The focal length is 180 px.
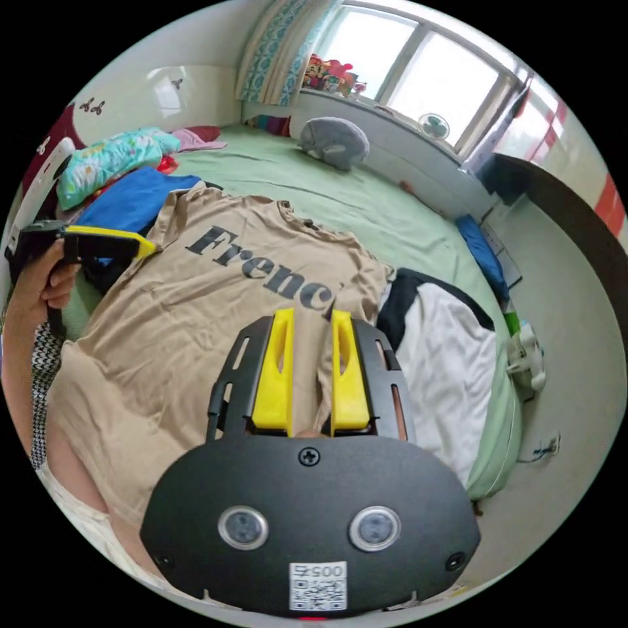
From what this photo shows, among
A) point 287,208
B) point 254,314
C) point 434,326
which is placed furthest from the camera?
point 287,208

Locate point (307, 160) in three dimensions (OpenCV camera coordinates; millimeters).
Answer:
(-51, -914, 835)

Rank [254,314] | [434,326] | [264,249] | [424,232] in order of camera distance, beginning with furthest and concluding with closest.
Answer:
1. [424,232]
2. [264,249]
3. [254,314]
4. [434,326]

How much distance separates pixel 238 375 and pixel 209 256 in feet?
1.180

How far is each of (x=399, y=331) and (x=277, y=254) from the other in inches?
11.75

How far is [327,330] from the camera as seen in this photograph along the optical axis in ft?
1.083

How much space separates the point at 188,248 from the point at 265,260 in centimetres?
18.0

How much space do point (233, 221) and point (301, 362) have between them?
384mm

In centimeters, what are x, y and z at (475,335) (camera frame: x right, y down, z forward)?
(33.7, 3.7, 29.6)

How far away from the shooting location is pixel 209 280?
12.28 inches

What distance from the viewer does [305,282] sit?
37.1cm

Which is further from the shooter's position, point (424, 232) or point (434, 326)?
point (424, 232)

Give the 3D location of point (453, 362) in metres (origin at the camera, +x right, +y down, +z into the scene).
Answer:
(0.219, 0.071, 0.236)

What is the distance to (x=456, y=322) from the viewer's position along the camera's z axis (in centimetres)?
28.0

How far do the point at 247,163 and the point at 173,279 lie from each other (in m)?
0.693

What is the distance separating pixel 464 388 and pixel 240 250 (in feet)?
1.658

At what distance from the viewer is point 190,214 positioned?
0.358 metres

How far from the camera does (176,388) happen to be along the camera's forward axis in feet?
0.709

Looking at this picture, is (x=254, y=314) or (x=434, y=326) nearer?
(x=434, y=326)

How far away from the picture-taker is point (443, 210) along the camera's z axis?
1.160 metres

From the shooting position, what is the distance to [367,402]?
0.216 ft

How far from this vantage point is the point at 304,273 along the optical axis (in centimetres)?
38.4

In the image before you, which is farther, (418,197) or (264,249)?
(418,197)
